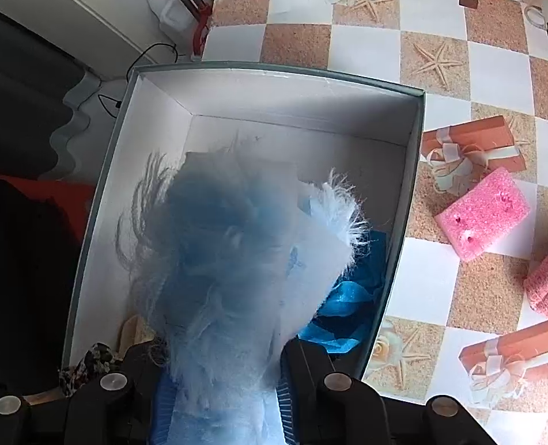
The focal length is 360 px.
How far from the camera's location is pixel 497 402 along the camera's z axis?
227 millimetres

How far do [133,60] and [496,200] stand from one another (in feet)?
3.328

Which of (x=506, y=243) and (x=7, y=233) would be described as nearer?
(x=506, y=243)

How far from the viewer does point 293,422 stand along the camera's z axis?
7.4 cm

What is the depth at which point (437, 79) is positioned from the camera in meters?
0.272

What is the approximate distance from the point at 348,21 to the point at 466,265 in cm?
24.1

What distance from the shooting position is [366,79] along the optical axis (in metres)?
0.190

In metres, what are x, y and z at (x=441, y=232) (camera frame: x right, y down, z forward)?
(0.133, 0.008, 0.260)

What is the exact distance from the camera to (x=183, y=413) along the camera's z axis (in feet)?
0.311

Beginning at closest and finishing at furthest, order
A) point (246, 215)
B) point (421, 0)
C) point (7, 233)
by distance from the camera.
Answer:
point (246, 215)
point (421, 0)
point (7, 233)

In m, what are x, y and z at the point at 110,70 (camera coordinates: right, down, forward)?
(-0.521, -0.505, 1.001)

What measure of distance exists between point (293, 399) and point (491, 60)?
326mm

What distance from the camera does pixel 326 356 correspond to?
98 millimetres

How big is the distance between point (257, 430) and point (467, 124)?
278 millimetres

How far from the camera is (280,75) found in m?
0.211

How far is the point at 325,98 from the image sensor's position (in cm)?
22.7

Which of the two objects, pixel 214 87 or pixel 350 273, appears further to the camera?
pixel 214 87

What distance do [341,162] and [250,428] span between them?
223 millimetres

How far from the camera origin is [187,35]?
32.17 inches

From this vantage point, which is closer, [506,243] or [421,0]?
[506,243]

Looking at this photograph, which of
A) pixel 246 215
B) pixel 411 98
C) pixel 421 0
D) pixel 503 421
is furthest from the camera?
pixel 421 0

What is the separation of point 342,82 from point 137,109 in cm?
15.3

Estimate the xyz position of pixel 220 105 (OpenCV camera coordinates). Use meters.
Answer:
(-0.043, -0.098, 0.284)
